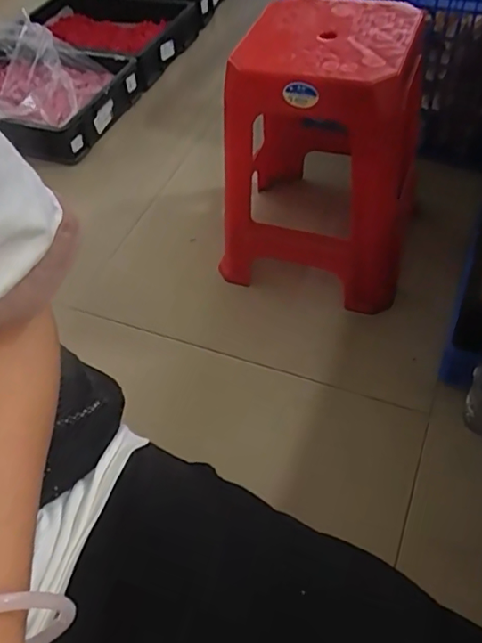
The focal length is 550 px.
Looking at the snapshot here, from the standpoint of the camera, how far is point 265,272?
49.03 inches

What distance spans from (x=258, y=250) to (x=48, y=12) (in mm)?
1691

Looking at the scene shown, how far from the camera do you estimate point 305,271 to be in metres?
1.18

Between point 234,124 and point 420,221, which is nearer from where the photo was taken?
point 234,124

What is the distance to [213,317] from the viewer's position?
137.2 cm

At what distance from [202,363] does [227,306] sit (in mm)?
215

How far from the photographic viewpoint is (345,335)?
121.1cm

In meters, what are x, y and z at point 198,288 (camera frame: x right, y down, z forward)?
(-0.110, -0.086, 1.404)

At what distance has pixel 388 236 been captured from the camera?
1322mm

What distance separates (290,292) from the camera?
4.044 ft

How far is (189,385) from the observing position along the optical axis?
1.20 metres

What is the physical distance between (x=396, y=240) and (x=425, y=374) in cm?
35.7

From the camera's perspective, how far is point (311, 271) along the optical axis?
117.1 cm

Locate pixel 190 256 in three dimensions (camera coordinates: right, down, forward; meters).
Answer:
(-0.132, -0.170, 1.422)

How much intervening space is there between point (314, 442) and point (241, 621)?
0.82 m

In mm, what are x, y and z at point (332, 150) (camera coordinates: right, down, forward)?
(231, -433, 1375)

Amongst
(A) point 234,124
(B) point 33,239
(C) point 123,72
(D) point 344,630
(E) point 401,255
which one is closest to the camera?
(B) point 33,239

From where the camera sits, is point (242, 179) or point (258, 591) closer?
point (258, 591)

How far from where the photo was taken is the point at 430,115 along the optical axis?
137.8 centimetres

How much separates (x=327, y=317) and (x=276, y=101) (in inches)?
18.91

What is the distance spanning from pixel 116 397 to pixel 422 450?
0.78 m

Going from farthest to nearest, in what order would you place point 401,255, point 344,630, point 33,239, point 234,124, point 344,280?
1. point 401,255
2. point 344,280
3. point 234,124
4. point 344,630
5. point 33,239
